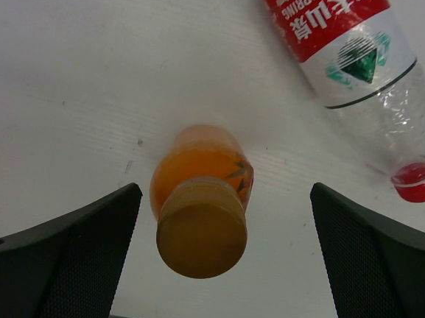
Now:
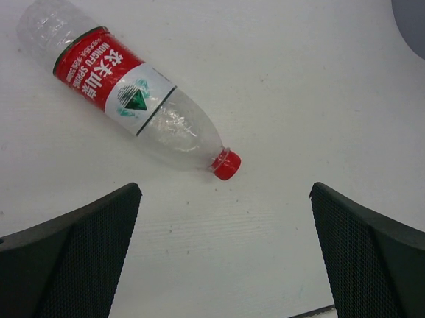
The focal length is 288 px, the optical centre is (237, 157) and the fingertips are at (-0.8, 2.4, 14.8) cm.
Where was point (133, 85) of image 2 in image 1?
[371, 40]
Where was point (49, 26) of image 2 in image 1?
out of view
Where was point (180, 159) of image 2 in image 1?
[357, 148]
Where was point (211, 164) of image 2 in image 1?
[400, 175]
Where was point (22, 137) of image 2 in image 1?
[187, 60]
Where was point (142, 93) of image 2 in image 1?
[377, 57]
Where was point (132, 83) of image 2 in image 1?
[370, 36]
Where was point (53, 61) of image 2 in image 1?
out of view
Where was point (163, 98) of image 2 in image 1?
[400, 72]
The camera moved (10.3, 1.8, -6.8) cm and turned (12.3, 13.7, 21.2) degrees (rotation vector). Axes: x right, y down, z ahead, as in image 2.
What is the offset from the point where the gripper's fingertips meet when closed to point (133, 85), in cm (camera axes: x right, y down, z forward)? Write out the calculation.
In image 1: (371, 40)
Lens distortion: small
With the camera's turn undone = (371, 40) rotated by (-12.3, -13.7, -21.2) degrees = (256, 88)
Shift in x = 256 - 133 = 123 px
Pixels from centre = 256 - 237 = 19 px
Depth = (focal length * move right - pixels from centre * move ahead) / shift = (288 * 10.3 - 19 * (-6.8)) / 123 = (2966.4 - (-129.2)) / 123 = 3095.6 / 123 = 25.2 cm
Right of the camera = (x - centre x) * depth / focal length = (133 - 237) * 25.2 / 288 = -9.1 cm
Down from the camera = (y - centre y) * depth / focal length = (85 - 157) * 25.2 / 288 = -6.3 cm
Offset = (right, down, depth) - fingertips = (-9.1, -6.3, 25.2) - (-0.8, 2.4, 14.8) = (-8.3, -8.7, 10.4) cm
Would closing now pinch that exact spot? no
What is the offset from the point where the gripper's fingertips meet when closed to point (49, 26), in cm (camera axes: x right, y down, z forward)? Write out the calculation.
In image 1: out of view, so can't triangulate
Depth ≈ 23.1 cm
Right of the camera ≈ -15.3 cm
Down from the camera ≈ -10.7 cm
Offset = (right, down, depth) - fingertips = (-15.3, -10.7, 23.1) - (-0.8, 2.4, 14.8) = (-14.5, -13.1, 8.3) cm
Would closing now pinch that exact spot? no
